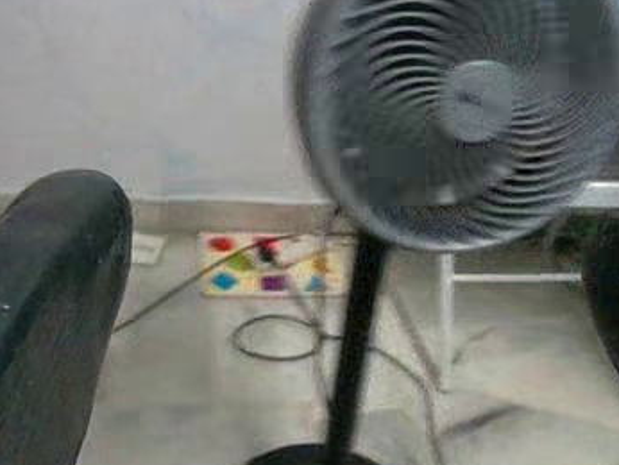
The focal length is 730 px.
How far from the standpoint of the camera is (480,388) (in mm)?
1205

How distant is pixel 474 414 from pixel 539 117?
70.9 cm

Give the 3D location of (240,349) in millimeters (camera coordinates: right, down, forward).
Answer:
(-114, 192, 1219)

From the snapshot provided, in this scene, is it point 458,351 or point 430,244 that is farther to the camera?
point 458,351

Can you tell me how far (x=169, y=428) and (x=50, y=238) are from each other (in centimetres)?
104.5

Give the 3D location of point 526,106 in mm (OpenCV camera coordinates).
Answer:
(165, -96, 548)

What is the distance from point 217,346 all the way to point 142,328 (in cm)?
12.9

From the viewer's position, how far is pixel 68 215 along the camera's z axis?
0.269ft

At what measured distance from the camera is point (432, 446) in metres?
1.093

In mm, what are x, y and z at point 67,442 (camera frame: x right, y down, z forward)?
(-26, 23, 81)

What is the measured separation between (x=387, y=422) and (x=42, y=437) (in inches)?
42.82

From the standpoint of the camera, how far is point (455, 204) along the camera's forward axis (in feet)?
1.896

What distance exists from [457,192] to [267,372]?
2.254 ft

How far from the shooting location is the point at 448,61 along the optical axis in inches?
20.52

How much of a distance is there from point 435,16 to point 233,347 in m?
0.817

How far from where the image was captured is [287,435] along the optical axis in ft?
3.565

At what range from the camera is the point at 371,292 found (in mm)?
742

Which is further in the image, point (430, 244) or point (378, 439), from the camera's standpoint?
point (378, 439)

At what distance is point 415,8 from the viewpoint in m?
0.504

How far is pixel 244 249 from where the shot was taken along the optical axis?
4.683 feet
